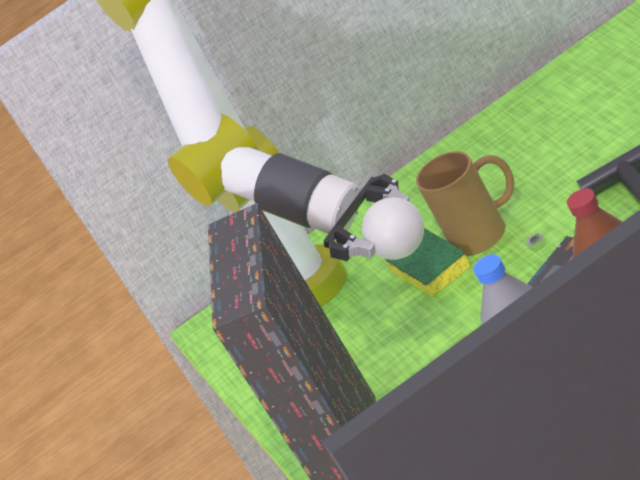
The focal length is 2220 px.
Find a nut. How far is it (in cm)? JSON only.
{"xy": [536, 242], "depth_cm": 258.9}
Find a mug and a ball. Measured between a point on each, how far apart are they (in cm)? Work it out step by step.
Mug: pixel (464, 200), depth ~ 259.9 cm
Ball: pixel (393, 228), depth ~ 235.5 cm
Gap across the image ~ 9.7 cm
Depth gap = 259.9 - 235.5 = 24.4 cm
Straight-line distance = sqrt(gap across the image**2 + depth gap**2) = sqrt(9.7**2 + 24.4**2) = 26.3 cm
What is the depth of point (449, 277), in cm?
261.7
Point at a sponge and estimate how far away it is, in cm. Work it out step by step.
Position in the image: (431, 264)
Edge pixels: (406, 279), (450, 243)
Apparent size = sqrt((450 - 406)**2 + (279 - 243)**2) = 57 px
Real size ~ 6.8 cm
Depth = focal length * real size / apparent size = 2220 * 6.8 / 57 = 264.8 cm
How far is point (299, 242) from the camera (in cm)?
267.8
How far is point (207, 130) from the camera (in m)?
2.448
